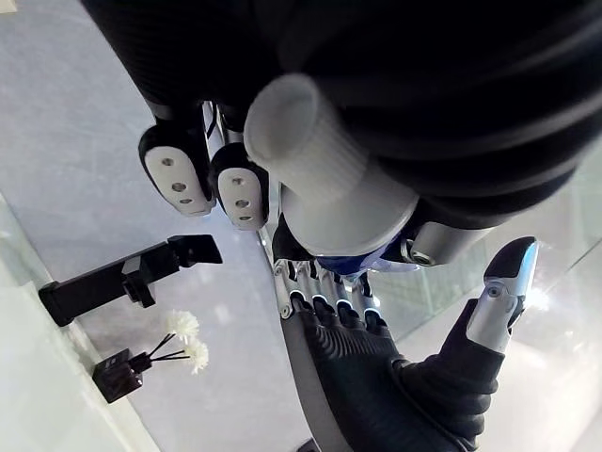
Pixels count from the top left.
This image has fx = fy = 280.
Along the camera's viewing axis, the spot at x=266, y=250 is 519 mm out.
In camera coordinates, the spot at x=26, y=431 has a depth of 229 mm.
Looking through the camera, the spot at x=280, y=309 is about 165 mm away.
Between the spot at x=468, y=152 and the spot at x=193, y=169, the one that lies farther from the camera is the spot at x=193, y=169.
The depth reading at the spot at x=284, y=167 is 65 mm.
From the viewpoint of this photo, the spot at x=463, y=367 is 154 mm away.
